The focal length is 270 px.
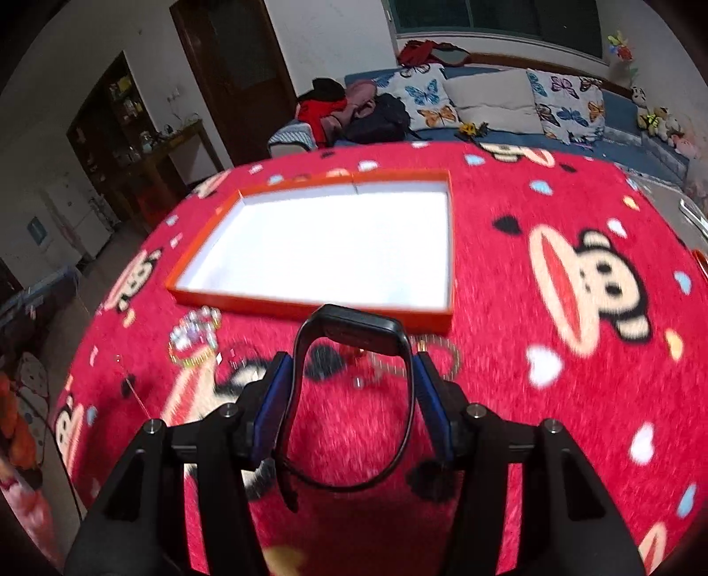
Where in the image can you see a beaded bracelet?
(194, 339)

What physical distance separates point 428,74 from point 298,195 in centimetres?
153.6

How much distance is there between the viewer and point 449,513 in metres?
0.11

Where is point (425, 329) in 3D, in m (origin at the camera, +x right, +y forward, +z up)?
(0.049, 0.186, -0.029)

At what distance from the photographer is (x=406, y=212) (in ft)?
0.93

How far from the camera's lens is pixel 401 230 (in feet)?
0.87

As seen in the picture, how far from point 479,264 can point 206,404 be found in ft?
0.87

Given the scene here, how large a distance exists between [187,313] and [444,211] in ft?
1.00

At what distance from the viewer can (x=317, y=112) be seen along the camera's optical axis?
121.2 centimetres

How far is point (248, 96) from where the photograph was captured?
1836 mm

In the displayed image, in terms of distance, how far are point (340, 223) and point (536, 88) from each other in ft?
5.71

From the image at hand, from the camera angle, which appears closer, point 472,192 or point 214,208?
point 472,192

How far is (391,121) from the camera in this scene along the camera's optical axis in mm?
1189

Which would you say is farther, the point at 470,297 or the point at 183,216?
the point at 183,216

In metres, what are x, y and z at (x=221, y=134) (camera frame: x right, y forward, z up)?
(-1.242, 2.011, 1.433)

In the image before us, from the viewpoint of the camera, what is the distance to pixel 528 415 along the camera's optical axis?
0.14 meters

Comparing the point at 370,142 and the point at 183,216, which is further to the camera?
the point at 370,142

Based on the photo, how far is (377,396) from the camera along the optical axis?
17.2cm

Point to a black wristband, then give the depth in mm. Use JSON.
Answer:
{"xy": [354, 337], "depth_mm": 122}
